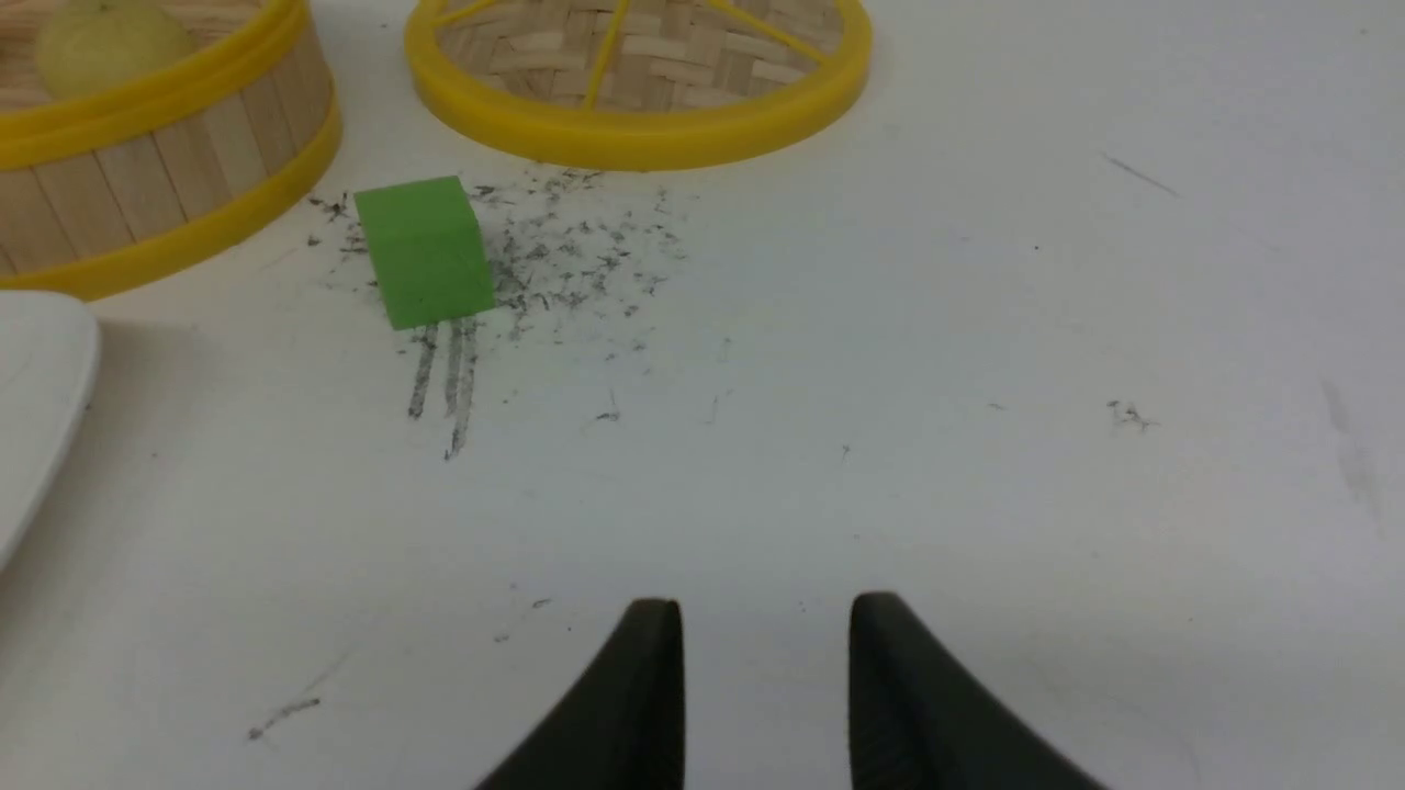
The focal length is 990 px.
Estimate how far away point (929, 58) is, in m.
0.454
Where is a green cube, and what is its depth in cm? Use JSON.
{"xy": [417, 215], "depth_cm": 30.7}
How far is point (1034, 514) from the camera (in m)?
0.264
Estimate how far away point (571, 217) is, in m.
0.362
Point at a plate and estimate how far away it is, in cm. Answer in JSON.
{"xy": [51, 341], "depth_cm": 28.0}
